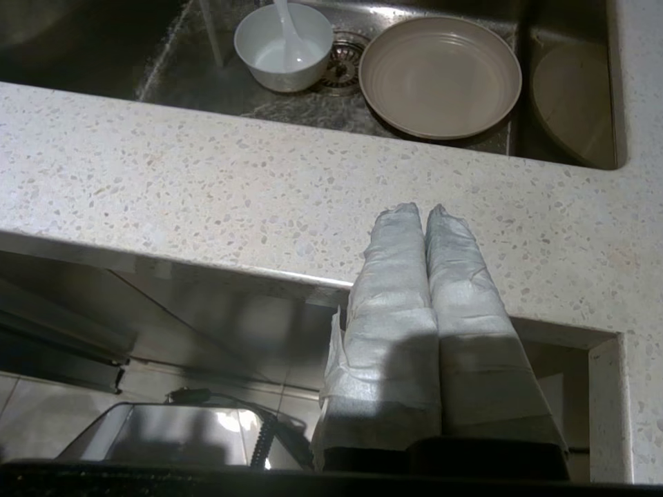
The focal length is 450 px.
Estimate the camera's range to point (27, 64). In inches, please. approx. 17.6 in
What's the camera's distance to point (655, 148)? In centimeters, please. approx. 25.7 cm
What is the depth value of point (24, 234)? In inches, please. approx. 10.4 in
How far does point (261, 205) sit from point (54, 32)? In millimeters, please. approx. 366 mm
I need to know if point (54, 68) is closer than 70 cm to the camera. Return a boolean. true
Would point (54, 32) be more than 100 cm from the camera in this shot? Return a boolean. false
